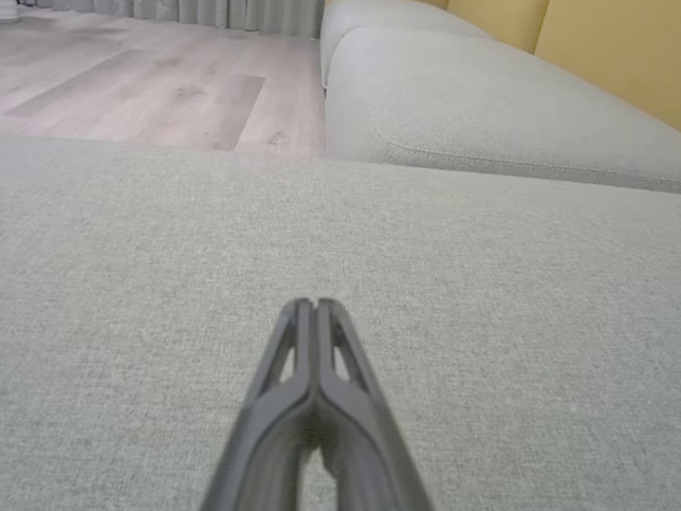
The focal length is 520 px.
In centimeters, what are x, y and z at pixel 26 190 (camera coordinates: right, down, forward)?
(-21.0, -4.4, 33.4)

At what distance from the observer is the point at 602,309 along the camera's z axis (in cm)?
28.2

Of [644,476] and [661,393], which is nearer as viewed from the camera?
[644,476]

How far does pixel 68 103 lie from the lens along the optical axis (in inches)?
65.66

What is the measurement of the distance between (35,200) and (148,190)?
0.233 ft

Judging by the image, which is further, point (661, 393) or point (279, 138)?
point (279, 138)

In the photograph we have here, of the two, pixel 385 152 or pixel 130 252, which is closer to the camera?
pixel 130 252

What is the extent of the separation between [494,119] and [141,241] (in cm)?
57.1

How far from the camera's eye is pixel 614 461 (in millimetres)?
201

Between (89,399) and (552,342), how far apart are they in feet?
0.685

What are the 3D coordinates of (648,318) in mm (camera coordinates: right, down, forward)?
(163, 34, 280)

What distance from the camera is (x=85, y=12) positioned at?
131.16 inches

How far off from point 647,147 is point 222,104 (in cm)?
148.4

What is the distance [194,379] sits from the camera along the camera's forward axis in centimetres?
20.6

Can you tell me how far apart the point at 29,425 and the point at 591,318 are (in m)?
0.262

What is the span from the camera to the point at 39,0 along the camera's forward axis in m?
3.285

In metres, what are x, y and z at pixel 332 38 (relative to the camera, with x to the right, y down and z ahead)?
(-0.032, -0.778, 1.877)

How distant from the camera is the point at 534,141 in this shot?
2.259 feet

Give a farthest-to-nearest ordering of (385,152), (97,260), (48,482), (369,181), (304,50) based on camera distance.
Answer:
1. (304,50)
2. (385,152)
3. (369,181)
4. (97,260)
5. (48,482)

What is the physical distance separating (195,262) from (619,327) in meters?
0.223

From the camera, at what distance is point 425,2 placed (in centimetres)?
260.2

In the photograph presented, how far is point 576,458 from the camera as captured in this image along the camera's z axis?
20.1cm

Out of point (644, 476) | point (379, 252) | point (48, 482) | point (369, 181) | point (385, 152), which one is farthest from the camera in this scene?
point (385, 152)
